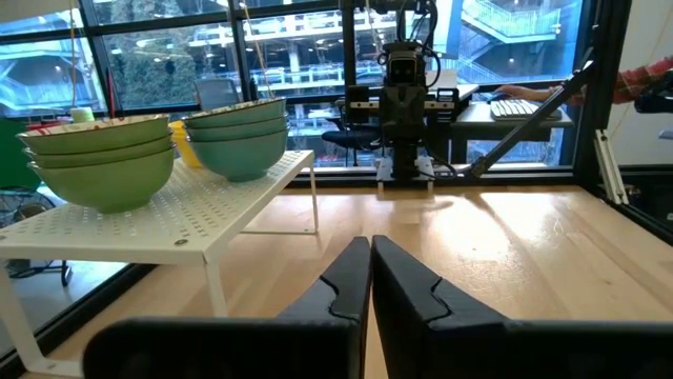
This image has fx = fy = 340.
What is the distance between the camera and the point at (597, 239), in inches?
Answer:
about 19.0 inches
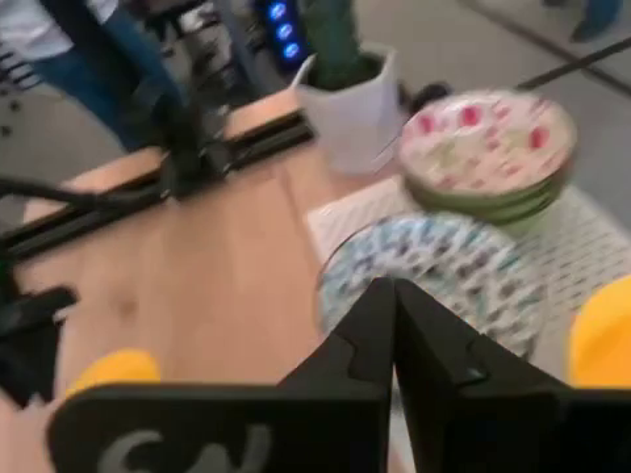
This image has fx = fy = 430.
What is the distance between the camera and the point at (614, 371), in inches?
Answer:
about 9.5 inches
